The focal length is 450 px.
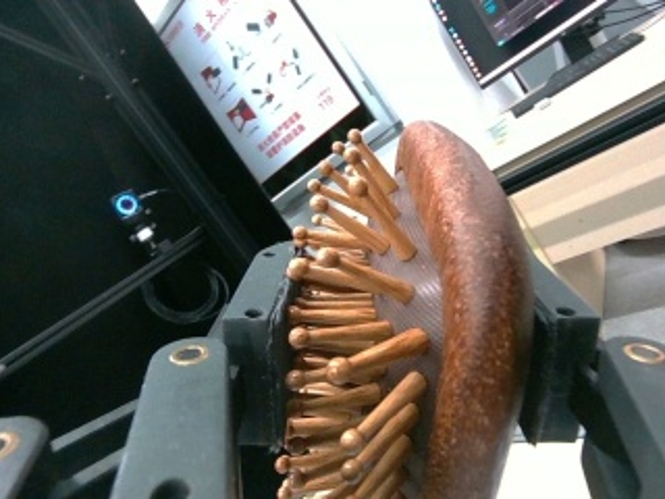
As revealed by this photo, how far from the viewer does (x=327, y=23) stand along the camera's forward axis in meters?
1.241

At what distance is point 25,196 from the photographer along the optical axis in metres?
1.258

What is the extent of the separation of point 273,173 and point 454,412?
1580mm

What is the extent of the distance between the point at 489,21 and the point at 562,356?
1.605m

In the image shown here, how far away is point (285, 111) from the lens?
1447mm

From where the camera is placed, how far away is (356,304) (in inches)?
3.66

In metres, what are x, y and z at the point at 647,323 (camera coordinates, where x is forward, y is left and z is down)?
(1.322, -0.957, 0.224)

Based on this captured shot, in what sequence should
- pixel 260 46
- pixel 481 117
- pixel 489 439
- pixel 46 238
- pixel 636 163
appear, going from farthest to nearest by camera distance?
pixel 481 117
pixel 260 46
pixel 46 238
pixel 636 163
pixel 489 439

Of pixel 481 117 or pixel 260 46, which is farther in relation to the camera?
pixel 481 117

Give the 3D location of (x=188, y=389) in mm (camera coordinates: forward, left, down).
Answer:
(66, 21, 20)

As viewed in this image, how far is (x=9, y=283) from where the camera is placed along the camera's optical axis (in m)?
1.175

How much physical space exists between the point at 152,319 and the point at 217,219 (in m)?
0.363

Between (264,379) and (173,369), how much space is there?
1.7cm

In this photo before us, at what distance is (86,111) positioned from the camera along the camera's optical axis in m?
1.423

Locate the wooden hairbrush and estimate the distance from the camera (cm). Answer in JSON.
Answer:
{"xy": [433, 312], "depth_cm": 7.9}

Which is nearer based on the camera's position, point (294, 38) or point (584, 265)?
point (294, 38)

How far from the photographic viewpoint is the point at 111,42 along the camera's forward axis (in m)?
1.384

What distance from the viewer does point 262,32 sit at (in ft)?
4.429
